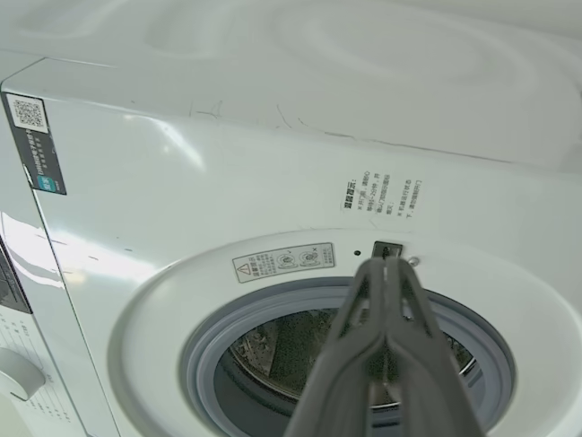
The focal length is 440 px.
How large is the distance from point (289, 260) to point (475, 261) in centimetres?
14.7

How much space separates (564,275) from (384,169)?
0.535 feet

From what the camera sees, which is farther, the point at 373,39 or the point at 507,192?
the point at 373,39

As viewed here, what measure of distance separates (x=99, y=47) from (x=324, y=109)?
166mm

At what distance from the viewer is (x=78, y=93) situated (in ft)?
0.942

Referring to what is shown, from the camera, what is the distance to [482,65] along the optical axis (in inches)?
17.57

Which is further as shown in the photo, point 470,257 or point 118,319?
point 118,319

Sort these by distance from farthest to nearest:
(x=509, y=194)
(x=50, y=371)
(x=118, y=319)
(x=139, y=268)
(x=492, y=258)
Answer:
(x=50, y=371), (x=118, y=319), (x=139, y=268), (x=492, y=258), (x=509, y=194)

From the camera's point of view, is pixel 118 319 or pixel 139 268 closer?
pixel 139 268

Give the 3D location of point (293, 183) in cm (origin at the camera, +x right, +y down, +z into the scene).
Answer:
(0.2, -2.3, 29.0)

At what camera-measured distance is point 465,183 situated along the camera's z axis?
27.0 centimetres

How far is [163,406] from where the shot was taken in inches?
19.80

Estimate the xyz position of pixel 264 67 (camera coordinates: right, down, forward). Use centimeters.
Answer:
(-1.9, -11.4, 35.4)

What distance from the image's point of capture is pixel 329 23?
504mm

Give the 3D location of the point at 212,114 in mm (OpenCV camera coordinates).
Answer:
(-45, -61, 278)

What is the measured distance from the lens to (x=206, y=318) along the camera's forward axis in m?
0.407

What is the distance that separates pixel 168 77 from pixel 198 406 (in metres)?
0.344

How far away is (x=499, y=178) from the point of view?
0.264m

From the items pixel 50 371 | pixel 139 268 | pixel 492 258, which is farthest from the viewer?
pixel 50 371

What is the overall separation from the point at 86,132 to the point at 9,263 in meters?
0.154

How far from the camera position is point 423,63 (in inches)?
16.61

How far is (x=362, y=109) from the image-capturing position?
30.7 centimetres

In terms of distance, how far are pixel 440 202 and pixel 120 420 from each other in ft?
1.382
